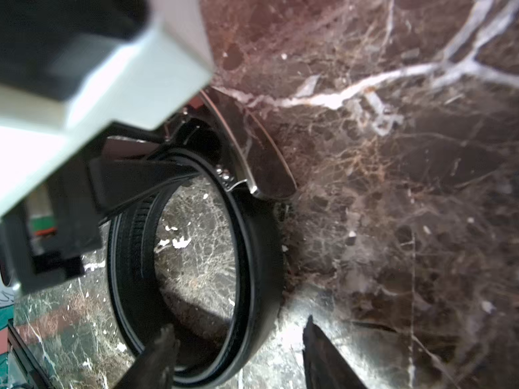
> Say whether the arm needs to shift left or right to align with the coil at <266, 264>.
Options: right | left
right
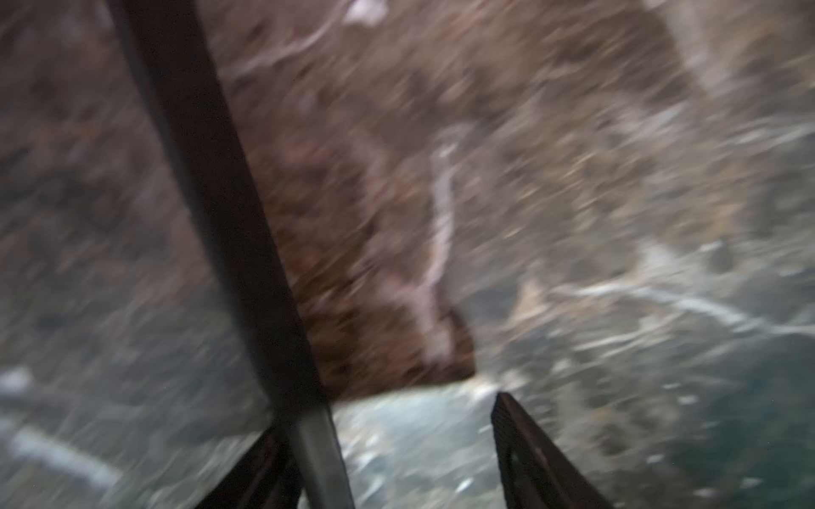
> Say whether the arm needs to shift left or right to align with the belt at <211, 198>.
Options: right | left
left
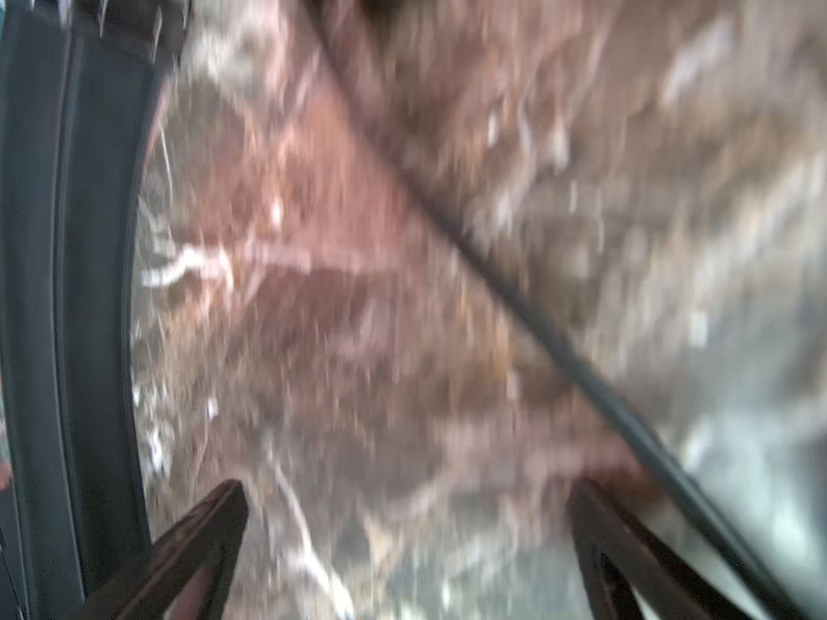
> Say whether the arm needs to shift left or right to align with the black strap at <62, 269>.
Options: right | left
left
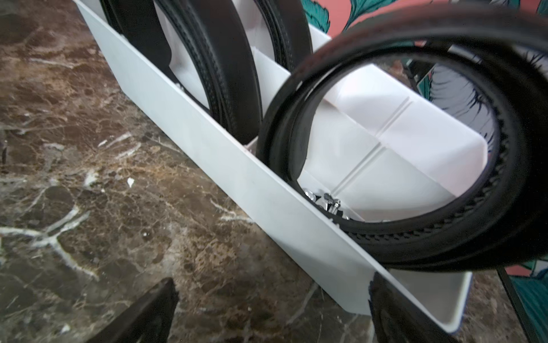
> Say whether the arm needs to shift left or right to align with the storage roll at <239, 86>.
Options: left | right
left
